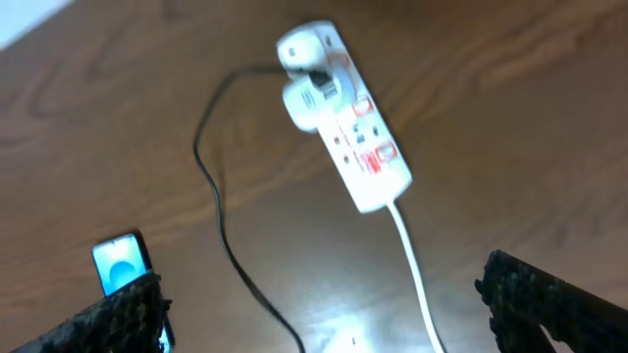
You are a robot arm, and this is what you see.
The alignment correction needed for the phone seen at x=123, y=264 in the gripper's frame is 10 inches left and 8 inches down.
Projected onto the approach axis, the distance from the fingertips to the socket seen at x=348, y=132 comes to 10 inches.
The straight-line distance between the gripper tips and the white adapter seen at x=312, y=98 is 9 inches.
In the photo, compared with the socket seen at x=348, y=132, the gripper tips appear lower.
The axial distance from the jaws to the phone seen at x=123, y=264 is 10 inches.
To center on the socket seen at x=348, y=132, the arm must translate right.
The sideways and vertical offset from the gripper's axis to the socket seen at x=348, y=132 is 1 inch right and 1 inch down.
